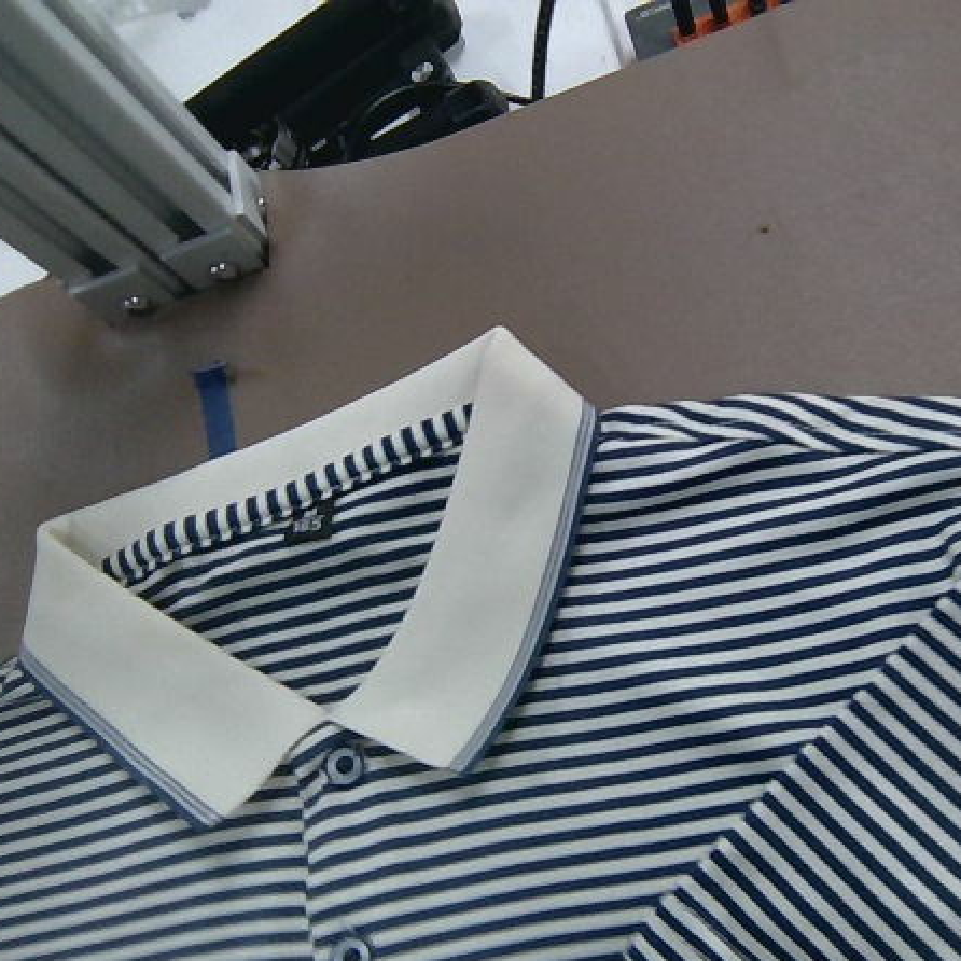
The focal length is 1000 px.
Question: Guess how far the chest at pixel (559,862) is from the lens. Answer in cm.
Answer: 25.7 centimeters

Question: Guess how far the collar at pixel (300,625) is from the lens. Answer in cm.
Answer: 29.6 centimeters

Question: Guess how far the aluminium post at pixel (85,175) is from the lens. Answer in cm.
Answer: 28.6 centimeters

